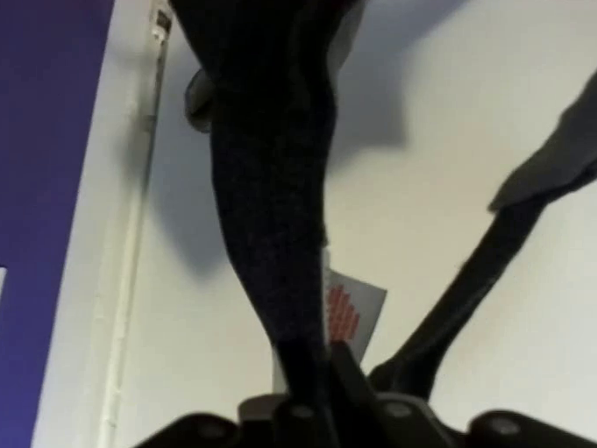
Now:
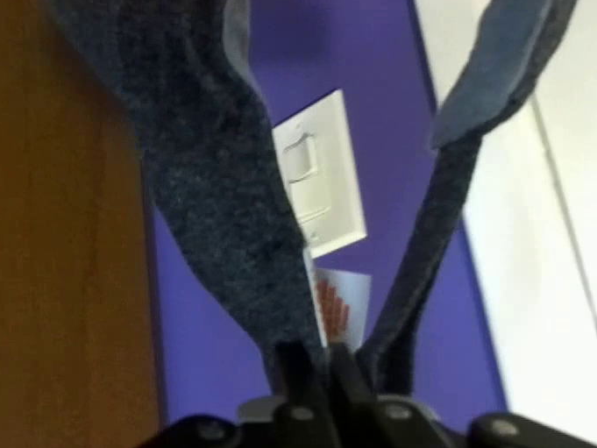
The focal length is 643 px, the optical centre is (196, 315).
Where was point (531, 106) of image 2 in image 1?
[119, 346]
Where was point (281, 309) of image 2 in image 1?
moved
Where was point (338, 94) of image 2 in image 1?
[2, 270]
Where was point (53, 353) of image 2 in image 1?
out of view
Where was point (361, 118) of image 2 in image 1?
[8, 300]
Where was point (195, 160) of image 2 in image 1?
moved
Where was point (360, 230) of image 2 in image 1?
out of view
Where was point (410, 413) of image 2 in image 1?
on the gripper
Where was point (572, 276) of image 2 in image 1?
out of view
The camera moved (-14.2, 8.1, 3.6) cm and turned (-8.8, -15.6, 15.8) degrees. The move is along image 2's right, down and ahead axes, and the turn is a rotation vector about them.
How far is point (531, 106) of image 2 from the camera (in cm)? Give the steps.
Match in image 1: (119, 346)
Lens distortion: small
With the camera's turn undone = (119, 346) rotated by (8.8, 15.6, -15.8) degrees = (291, 243)
Shift in x = 291 - 531 = -240 px
Pixels from centre = 291 - 196 = 95 px
Depth = (focal length × move right - pixels from centre × move ahead) / shift = (643 × (-14.2) - 95 × 3.6) / (-240) = (-9130.6 - 342) / (-240) = -9472.6 / (-240) = 39.5 cm
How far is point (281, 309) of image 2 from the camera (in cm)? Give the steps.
Match in image 1: it moved, so can't triangulate
Depth ≈ 16.6 cm
